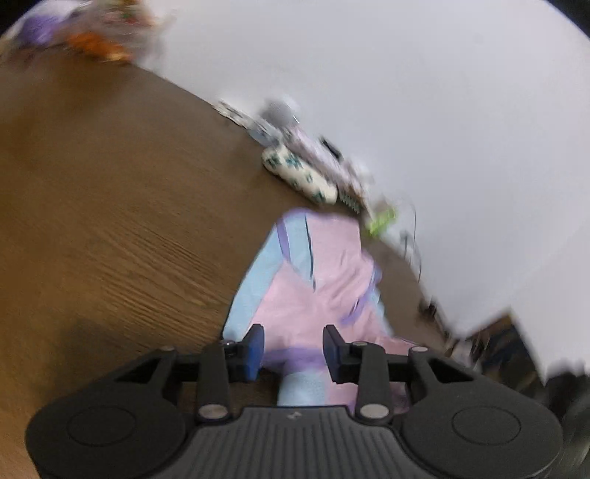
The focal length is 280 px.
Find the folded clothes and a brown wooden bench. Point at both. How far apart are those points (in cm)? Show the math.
Folded clothes: at (299, 173), depth ≈ 47.2 cm
Brown wooden bench: at (111, 206), depth ≈ 19.2 cm
Offset in the image plane ≈ 19.9 cm
Depth offset = 47.2 - 19.2 = 28.0 cm
Distance = sqrt(offset in the image plane^2 + depth offset^2) = sqrt(19.9^2 + 28.0^2) = 34.4 cm
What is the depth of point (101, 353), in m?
0.125
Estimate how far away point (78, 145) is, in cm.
19.9
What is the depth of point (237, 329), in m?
0.202
